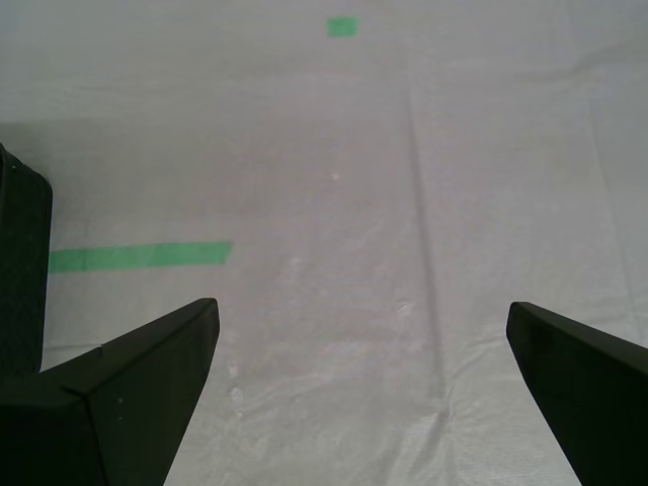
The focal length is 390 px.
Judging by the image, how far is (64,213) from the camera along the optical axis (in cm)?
32.1

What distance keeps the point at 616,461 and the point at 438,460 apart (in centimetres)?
25.5

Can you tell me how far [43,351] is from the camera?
0.298m

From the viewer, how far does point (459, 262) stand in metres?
0.325

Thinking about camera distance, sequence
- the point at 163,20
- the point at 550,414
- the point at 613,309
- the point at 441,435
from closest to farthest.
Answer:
1. the point at 550,414
2. the point at 441,435
3. the point at 613,309
4. the point at 163,20

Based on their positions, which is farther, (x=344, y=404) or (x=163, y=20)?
(x=163, y=20)

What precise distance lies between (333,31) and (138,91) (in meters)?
0.187

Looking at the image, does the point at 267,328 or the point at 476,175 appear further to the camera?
the point at 476,175

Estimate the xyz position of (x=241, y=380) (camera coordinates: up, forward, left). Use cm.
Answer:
(-10.4, 30.0, 6.9)

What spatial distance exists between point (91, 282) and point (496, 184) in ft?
1.140

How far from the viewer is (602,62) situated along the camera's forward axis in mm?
370

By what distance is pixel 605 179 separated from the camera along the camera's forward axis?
34.5 cm

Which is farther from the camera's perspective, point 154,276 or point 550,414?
point 154,276

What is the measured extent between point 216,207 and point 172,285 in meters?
0.072

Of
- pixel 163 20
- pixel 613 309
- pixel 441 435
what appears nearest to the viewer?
pixel 441 435

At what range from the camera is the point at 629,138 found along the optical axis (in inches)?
13.97

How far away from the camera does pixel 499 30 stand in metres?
0.374

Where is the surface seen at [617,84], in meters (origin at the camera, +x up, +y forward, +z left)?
(0.151, 0.366, -0.270)

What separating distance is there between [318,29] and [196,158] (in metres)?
0.168

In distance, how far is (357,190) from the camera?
335mm

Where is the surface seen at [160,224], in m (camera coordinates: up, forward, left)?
(0.017, 0.323, 0.141)

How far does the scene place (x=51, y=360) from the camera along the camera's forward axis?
29.7cm

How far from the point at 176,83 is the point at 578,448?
0.379 meters
